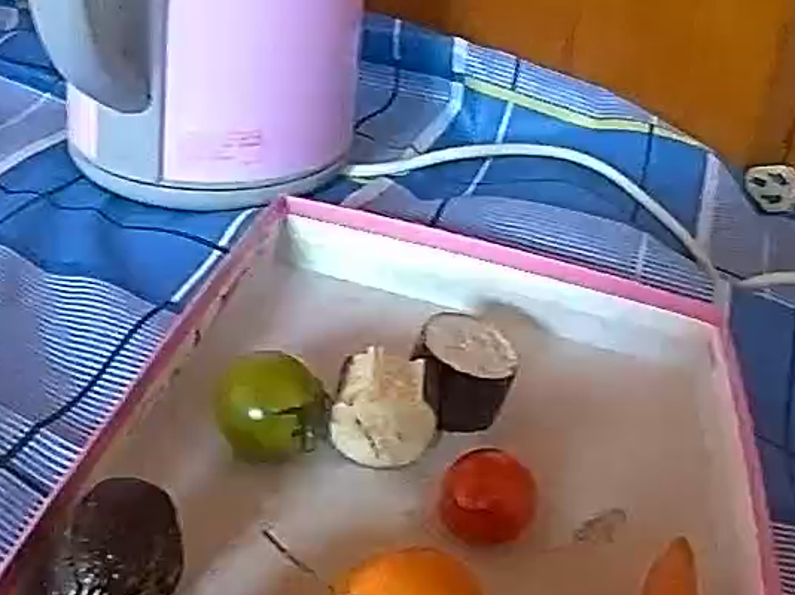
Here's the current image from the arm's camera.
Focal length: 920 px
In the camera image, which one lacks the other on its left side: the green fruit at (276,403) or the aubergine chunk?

the green fruit

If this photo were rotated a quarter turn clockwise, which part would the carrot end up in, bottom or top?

bottom

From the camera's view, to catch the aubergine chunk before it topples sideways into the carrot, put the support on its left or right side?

right

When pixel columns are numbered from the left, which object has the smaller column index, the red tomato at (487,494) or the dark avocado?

the dark avocado

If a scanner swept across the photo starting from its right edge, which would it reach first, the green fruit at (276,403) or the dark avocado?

the green fruit

